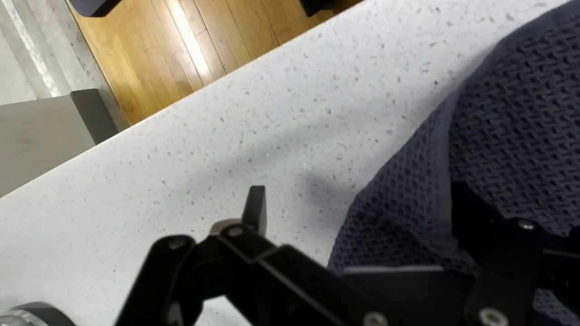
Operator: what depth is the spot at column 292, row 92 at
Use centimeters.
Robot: Along the camera's viewing axis, the spot at column 292, row 92 is 18.7 cm out.
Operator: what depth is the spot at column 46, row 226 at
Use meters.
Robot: The spot at column 46, row 226 is at a depth of 0.343 m.
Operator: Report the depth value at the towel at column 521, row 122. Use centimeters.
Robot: The towel at column 521, row 122 lies at roughly 14.4 cm from the camera.
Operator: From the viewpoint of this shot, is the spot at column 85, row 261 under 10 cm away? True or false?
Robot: False.
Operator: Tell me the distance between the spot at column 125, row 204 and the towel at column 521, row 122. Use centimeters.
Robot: The distance of the spot at column 125, row 204 from the towel at column 521, row 122 is about 28.1 cm.
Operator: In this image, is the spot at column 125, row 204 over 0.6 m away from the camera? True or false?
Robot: False.
